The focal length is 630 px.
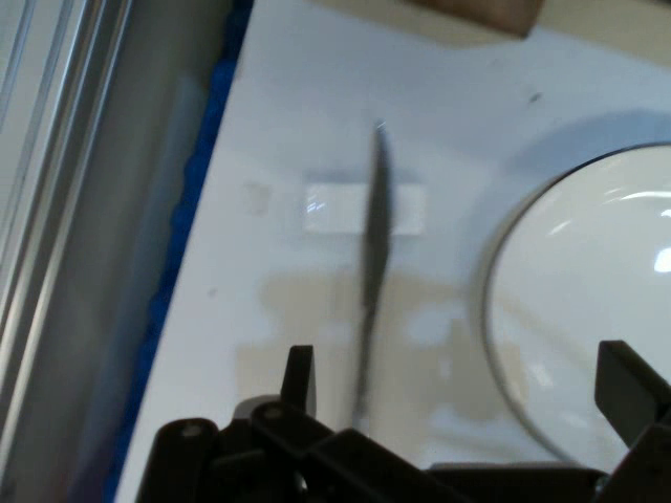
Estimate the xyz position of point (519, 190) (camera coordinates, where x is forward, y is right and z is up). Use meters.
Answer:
(0.375, 0.108, 0.036)

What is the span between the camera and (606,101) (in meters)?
0.364

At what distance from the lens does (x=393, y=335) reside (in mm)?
391

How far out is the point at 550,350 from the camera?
36.5 cm

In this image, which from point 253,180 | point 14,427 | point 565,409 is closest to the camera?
point 565,409

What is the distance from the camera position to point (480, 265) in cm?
37.9

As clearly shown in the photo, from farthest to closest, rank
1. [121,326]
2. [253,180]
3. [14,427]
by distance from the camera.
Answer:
[121,326]
[14,427]
[253,180]

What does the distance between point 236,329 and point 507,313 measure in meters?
0.173

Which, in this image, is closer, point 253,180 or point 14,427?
point 253,180

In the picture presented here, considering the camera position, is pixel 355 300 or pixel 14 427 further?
pixel 14 427

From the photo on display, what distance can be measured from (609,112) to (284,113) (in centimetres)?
19.5

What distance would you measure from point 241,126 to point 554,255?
0.213m

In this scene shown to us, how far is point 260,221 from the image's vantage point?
415 mm

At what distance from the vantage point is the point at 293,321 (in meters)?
0.408

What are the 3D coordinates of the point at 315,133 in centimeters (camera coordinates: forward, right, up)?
(40.7, -1.4, 7.5)

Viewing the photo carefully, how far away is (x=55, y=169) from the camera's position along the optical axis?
18.26 inches

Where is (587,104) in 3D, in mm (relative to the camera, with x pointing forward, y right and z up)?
(366, 144, 84)

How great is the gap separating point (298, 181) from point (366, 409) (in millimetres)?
151

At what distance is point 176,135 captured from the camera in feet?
2.096

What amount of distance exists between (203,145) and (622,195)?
42.0cm

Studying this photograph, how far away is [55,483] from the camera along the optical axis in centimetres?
60.5

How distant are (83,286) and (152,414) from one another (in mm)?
171

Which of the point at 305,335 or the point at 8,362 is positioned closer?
the point at 305,335
